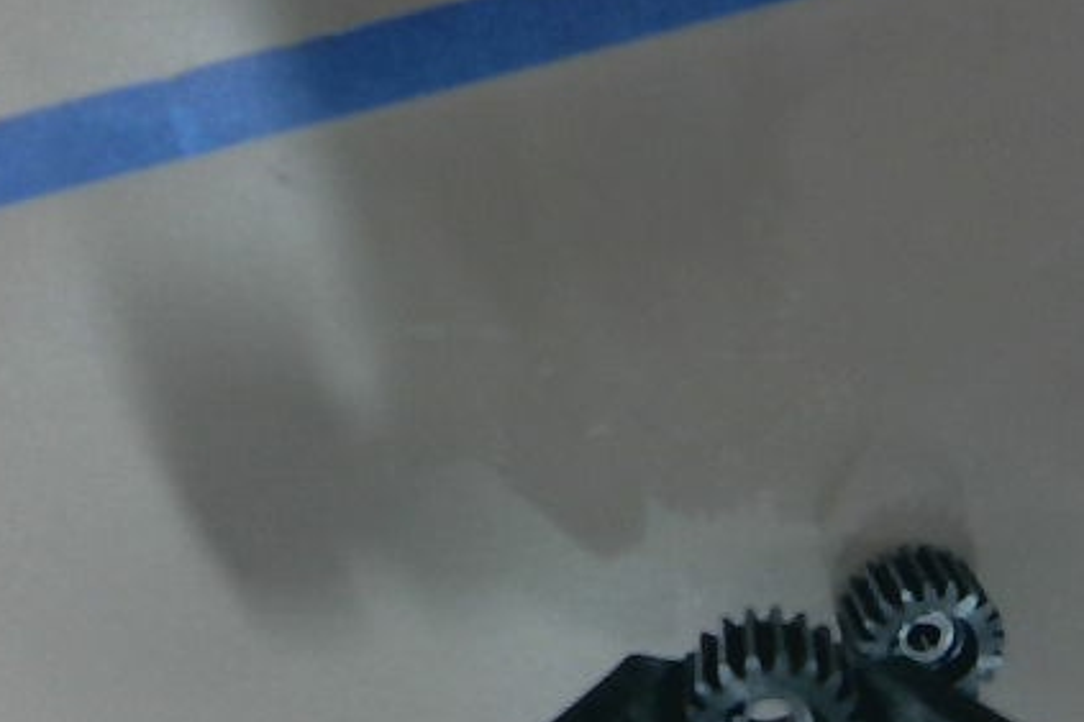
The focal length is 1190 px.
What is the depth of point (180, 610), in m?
0.161
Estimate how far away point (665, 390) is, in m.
0.160
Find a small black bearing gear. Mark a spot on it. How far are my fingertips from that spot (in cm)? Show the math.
Where the fingertips would meet: at (760, 691), depth: about 16.0 cm
Small black bearing gear: at (772, 720), depth: about 14.1 cm
Ahead = object depth - fingertip depth = 14.1 - 16.0 = -1.9 cm
Right of the fingertips: about 0.0 cm
Down from the fingertips: about -0.3 cm
Straight-line distance = sqrt(ahead^2 + right^2 + down^2) = sqrt((-1.9)^2 + 0.0^2 + (-0.3)^2) = 1.9 cm
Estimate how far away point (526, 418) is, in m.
0.159
